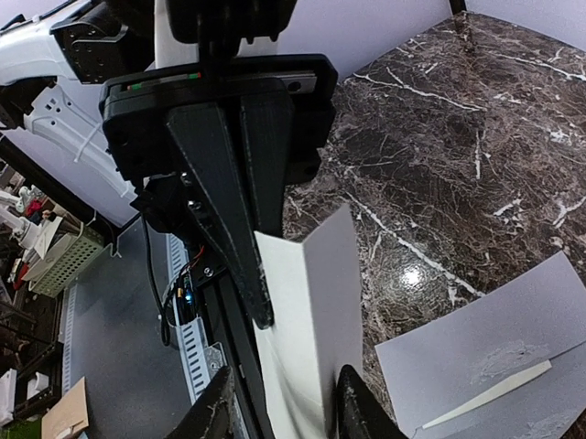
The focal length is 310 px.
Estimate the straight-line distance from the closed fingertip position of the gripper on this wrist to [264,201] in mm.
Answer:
59

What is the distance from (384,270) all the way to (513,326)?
0.498 feet

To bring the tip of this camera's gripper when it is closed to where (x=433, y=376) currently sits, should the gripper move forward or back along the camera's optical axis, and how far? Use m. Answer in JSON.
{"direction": "forward", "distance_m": 0.147}

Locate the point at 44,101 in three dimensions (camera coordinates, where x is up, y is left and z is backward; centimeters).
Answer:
(15.0, 30.1, -29.5)

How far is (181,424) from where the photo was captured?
0.060 metres

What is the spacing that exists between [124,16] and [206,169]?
0.459ft

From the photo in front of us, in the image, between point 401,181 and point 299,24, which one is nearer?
point 401,181

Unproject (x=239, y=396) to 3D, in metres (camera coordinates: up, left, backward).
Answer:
(-0.202, 0.052, -0.319)

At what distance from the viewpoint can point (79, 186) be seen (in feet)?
1.909

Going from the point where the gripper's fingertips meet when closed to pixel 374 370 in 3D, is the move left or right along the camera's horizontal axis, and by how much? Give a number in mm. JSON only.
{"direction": "right", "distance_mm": 88}

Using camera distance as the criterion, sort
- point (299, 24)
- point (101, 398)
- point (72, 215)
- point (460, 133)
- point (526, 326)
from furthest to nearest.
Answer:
point (72, 215), point (299, 24), point (101, 398), point (460, 133), point (526, 326)

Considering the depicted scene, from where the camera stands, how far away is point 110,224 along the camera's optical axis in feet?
2.168

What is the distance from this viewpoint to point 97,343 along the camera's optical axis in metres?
0.500

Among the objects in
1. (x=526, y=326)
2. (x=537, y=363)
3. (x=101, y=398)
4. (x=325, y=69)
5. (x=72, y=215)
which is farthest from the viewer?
(x=72, y=215)

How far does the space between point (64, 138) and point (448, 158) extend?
0.493 m

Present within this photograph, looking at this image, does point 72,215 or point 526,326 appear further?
point 72,215

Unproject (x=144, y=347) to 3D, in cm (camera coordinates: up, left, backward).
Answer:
(-20.1, 22.1, -43.3)

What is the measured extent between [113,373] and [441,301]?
0.508 meters

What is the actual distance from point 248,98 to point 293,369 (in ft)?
0.306

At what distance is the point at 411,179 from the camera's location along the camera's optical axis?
376mm

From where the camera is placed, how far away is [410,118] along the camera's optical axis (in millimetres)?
435

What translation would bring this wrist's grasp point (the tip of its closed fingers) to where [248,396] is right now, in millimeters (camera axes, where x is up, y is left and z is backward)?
(-148, 41, -224)

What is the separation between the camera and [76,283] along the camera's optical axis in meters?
0.670

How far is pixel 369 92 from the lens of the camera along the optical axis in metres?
0.517

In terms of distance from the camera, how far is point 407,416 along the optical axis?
0.757 feet

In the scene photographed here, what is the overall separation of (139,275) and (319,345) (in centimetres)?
54.7

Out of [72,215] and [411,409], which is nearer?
[411,409]
